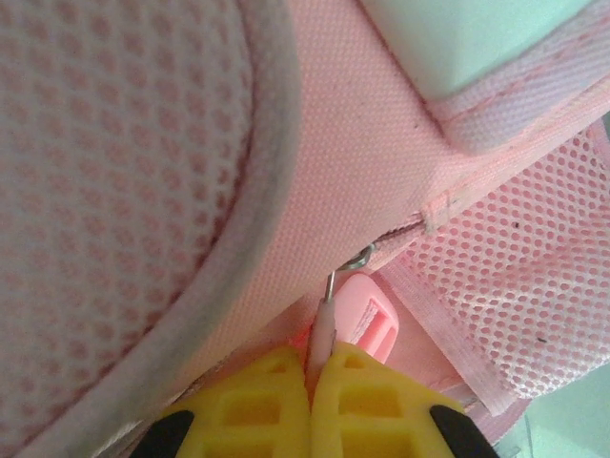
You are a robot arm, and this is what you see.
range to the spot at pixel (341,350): 8 centimetres
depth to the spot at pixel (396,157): 6 centimetres
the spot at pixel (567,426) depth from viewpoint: 20 centimetres
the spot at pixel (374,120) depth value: 6 centimetres
